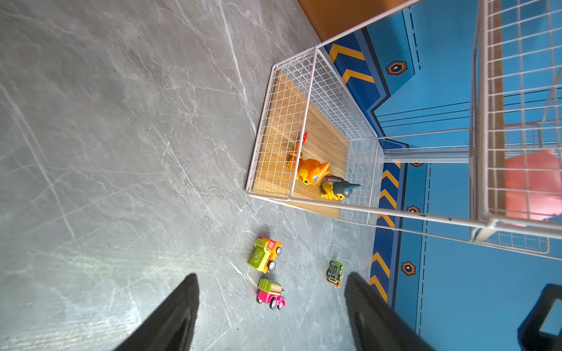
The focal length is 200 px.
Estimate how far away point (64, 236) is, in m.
0.156
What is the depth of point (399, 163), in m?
0.849
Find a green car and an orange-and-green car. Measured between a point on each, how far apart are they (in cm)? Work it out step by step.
Green car: pixel (334, 273), depth ≈ 47.1 cm
Orange-and-green car: pixel (268, 247), depth ≈ 29.1 cm
Difference in the image plane ≈ 19.7 cm
Depth difference = 47.1 - 29.1 = 18.0 cm
Distance = sqrt(difference in the image plane^2 + depth difference^2) = sqrt(19.7^2 + 18.0^2) = 26.7 cm
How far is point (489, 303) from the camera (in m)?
0.584
